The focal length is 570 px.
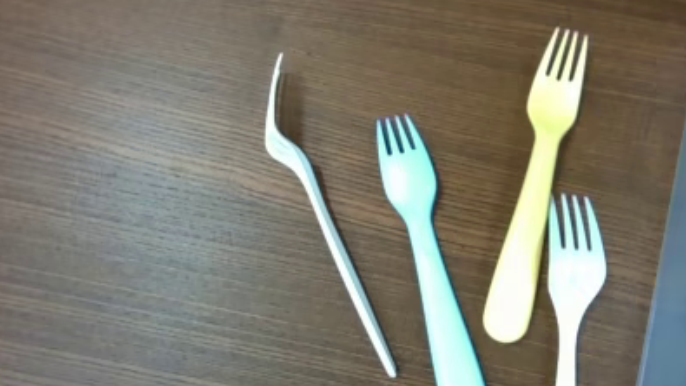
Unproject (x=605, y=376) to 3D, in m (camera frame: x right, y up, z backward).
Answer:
(0.125, -0.087, -0.255)

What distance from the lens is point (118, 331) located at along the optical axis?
0.915ft

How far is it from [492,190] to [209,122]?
0.150 m

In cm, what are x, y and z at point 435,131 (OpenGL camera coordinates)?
(4.8, 3.1, -29.0)

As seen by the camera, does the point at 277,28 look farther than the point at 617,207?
Yes

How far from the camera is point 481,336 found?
0.264 metres

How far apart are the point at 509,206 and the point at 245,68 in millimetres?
155

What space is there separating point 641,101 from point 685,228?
69mm

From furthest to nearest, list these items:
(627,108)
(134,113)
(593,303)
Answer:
1. (134,113)
2. (627,108)
3. (593,303)

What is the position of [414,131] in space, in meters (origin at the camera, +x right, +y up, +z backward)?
(0.036, 0.031, -0.285)

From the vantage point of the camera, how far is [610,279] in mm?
265

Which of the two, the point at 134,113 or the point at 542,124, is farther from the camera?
the point at 134,113

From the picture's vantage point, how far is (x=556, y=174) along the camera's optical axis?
28.0 centimetres

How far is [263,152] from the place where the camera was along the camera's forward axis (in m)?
0.295

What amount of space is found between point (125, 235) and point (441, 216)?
159mm

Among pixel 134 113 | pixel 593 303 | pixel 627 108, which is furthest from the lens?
pixel 134 113

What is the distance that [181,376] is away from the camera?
27.1 cm

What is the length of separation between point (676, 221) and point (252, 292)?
213 millimetres

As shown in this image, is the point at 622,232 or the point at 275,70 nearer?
the point at 622,232

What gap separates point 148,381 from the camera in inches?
10.69

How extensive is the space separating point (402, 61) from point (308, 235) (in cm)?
10.4

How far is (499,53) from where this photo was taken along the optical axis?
298 mm

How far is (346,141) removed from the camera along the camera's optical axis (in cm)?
29.3
